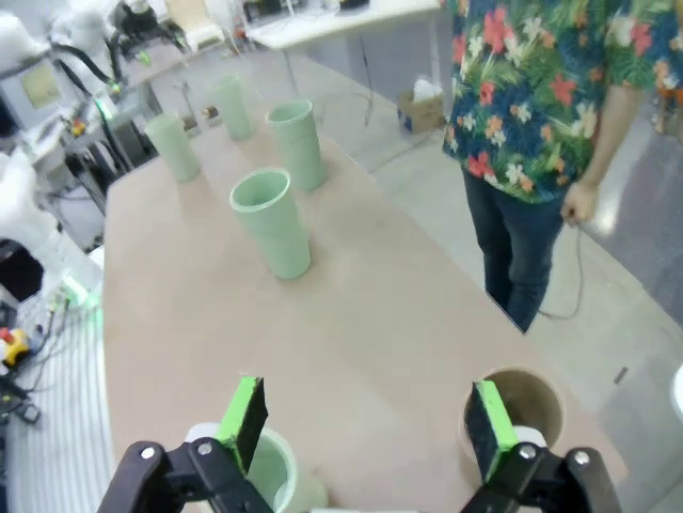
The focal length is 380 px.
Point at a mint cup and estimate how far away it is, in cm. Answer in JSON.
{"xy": [279, 214], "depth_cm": 50.7}
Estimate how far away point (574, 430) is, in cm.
37.1
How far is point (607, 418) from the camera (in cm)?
107.9
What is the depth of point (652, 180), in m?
1.714
